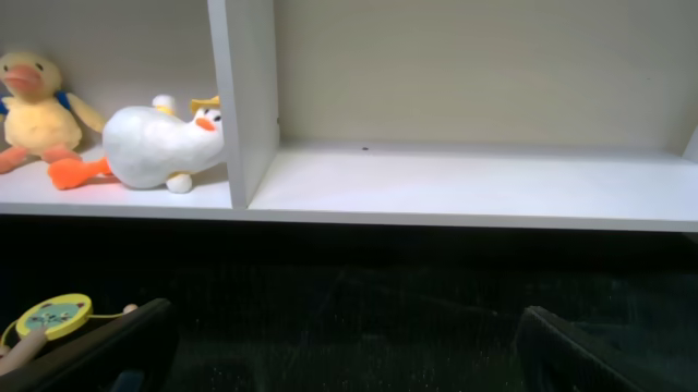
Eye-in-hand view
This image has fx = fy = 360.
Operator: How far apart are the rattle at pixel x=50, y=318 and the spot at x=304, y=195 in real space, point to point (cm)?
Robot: 23.3
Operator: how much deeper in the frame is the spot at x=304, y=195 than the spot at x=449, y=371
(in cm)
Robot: 6.6
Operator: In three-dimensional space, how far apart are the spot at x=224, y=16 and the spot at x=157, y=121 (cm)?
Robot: 12.4
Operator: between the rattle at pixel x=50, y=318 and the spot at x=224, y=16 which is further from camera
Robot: rattle at pixel x=50, y=318
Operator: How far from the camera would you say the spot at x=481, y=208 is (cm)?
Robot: 32.7
